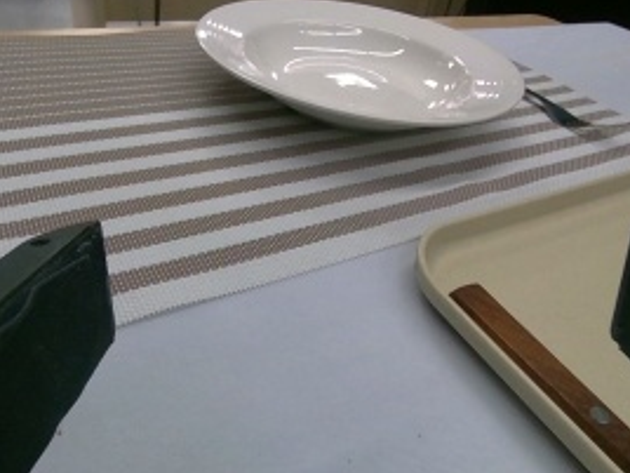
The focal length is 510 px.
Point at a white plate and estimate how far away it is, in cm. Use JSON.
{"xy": [367, 67], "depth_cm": 38.6}
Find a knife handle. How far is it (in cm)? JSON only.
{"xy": [624, 448], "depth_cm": 15.0}
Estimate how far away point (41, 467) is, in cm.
13.7
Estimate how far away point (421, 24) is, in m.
0.406
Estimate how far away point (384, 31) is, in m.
0.400
